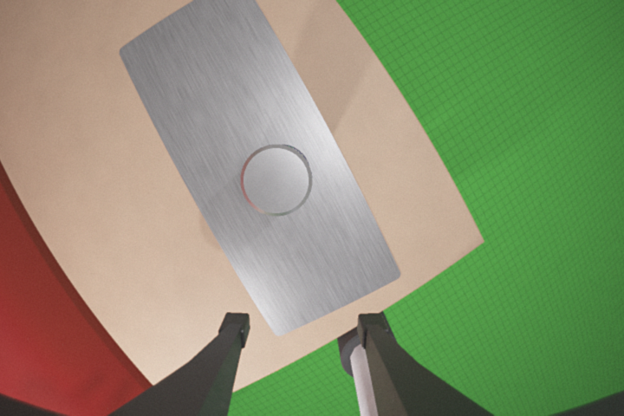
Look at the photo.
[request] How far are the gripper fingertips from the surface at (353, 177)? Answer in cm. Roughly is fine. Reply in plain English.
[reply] The gap from the gripper tips to the surface at (353, 177) is around 36 centimetres.
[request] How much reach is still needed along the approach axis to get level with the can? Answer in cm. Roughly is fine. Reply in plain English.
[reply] To be level with the can, the gripper must still advance 24 centimetres.
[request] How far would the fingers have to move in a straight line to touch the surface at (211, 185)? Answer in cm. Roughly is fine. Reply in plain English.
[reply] Measured at the fingertips, my distance to the surface at (211, 185) is 37 centimetres.
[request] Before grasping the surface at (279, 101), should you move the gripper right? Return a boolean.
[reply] False
